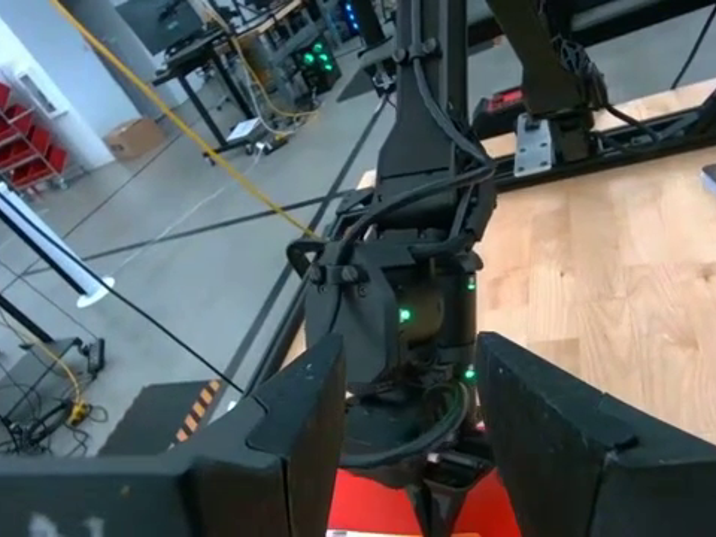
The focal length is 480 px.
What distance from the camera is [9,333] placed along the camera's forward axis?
347.8cm

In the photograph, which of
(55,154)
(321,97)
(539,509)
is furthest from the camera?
(55,154)

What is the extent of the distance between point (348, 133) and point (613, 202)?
3848 mm

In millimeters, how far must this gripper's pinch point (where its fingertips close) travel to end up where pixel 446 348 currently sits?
200

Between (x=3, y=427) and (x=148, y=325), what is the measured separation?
3.018ft

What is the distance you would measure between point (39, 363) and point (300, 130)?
312.2 centimetres

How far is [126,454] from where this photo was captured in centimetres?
223.6

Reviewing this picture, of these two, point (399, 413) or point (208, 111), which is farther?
point (208, 111)

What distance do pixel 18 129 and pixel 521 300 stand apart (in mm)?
7280

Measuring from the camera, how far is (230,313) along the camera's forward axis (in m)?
2.80

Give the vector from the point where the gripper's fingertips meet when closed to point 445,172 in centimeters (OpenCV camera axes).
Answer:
(4.4, -8.3, 20.8)

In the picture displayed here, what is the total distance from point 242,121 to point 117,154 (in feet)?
6.70

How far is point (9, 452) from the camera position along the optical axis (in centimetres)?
255.3

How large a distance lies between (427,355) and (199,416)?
7.105 feet

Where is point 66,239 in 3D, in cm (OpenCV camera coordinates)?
(-314.1, -31.4, 528.9)

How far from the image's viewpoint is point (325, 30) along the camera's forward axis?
638.3cm

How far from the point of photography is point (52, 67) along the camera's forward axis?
5.98 m

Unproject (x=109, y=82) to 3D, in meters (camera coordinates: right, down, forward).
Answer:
(-3.251, -2.436, 6.424)

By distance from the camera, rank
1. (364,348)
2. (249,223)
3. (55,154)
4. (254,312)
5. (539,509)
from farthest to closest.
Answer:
(55,154), (249,223), (254,312), (364,348), (539,509)

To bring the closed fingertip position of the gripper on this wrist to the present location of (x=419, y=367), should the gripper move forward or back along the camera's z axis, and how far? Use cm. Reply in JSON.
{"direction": "forward", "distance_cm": 17.8}

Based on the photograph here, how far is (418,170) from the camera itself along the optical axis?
0.32 metres

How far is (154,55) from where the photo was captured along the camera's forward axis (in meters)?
4.96

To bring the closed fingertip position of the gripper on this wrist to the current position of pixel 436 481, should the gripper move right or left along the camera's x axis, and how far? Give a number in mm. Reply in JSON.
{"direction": "right", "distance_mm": 35}

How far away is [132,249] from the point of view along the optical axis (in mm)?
4384

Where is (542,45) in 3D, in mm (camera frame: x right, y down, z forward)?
(194, -235, 500)

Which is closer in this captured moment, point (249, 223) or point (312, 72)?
point (249, 223)

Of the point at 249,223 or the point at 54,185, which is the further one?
the point at 54,185
